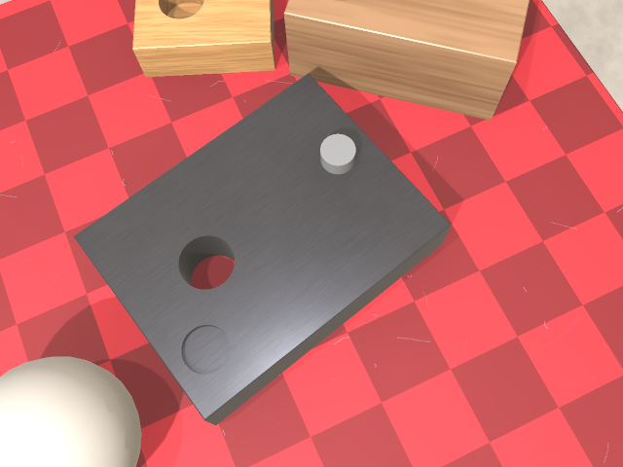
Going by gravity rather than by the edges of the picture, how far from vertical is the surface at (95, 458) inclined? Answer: ~40 degrees
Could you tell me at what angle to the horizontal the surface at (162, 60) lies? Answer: ~90 degrees
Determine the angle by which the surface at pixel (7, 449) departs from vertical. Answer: ~80 degrees
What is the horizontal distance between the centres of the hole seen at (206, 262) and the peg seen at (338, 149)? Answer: ~79 millimetres
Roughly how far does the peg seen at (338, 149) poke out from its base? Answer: ~9 millimetres
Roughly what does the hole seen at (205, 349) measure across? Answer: ~21 millimetres
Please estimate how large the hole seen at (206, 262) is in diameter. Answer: ~26 millimetres
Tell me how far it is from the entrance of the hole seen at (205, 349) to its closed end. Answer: ~3 millimetres
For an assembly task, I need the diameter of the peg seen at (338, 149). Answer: ~17 millimetres
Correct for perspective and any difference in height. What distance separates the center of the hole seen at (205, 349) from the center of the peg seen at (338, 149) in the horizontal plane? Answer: ~108 millimetres
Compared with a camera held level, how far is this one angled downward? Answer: ~70 degrees
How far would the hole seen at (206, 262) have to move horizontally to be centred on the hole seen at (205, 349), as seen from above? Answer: ~40 millimetres
